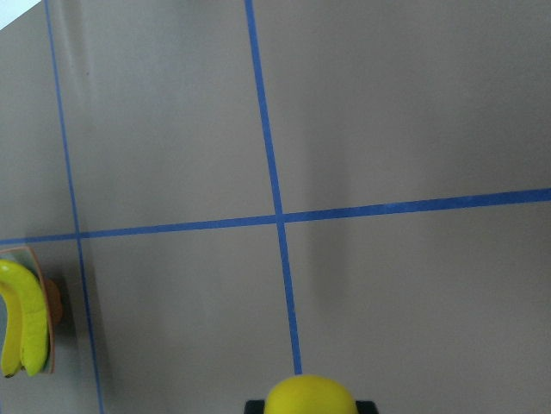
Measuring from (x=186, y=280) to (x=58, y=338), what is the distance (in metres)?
0.37

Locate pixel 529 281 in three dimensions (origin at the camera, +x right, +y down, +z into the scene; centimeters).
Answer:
(20.4, 6.1, 31.9)

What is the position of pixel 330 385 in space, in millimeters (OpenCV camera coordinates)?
(19, 64, 142)

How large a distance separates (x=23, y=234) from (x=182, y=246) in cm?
42.8

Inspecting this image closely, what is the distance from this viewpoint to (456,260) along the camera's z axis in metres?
0.35

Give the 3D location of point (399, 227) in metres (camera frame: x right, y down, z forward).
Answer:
(0.116, 0.020, 0.372)

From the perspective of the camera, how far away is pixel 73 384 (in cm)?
71.0

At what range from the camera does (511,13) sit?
0.31 m

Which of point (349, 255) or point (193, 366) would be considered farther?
point (193, 366)

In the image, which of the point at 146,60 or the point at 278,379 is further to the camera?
the point at 146,60

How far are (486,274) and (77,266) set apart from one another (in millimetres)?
615

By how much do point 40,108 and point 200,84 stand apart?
37.6cm

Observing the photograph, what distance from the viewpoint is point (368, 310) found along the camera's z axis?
1.297 feet

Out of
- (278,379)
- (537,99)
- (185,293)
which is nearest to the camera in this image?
(537,99)

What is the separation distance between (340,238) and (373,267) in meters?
0.04

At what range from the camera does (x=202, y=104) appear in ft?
1.60

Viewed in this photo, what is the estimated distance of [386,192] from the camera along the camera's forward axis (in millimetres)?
376

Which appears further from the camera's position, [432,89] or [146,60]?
[146,60]

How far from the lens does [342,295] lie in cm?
40.9

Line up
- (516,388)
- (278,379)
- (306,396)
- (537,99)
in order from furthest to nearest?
1. (278,379)
2. (516,388)
3. (537,99)
4. (306,396)

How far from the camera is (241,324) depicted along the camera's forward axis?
1.592 ft

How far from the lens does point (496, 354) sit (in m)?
0.34

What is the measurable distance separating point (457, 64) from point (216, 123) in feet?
0.88
